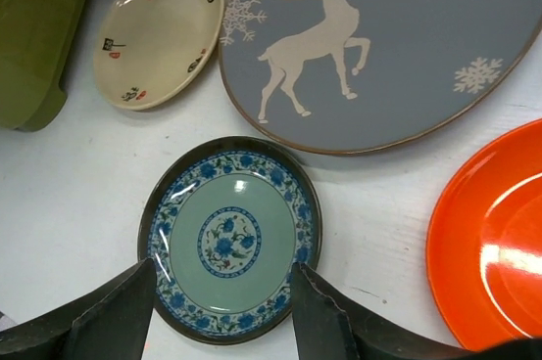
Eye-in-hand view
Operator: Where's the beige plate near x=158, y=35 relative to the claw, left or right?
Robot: The answer is left.
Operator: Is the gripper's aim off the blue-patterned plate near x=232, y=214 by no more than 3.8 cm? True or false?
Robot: false
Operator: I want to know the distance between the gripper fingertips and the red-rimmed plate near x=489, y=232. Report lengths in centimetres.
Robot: The gap is 15.7 cm.
